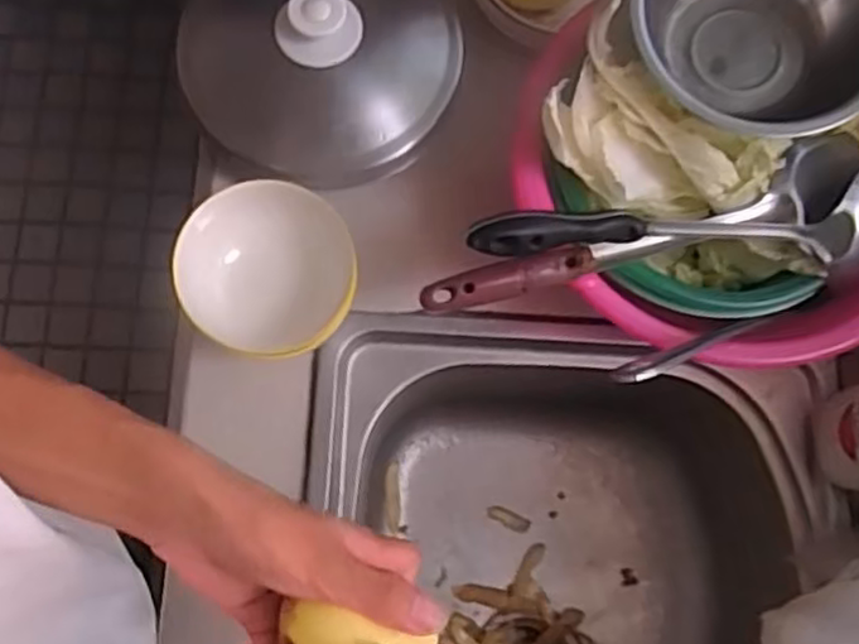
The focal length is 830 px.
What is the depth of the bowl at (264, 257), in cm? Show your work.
Edge pixels: (171, 268), (357, 268)
True span ≈ 13.9 cm
Span in pixels = 357 − 171 = 186 px
Depth = focal length × true span ÷ span in pixels = 830 × 13.9 ÷ 186 = 62.0 cm
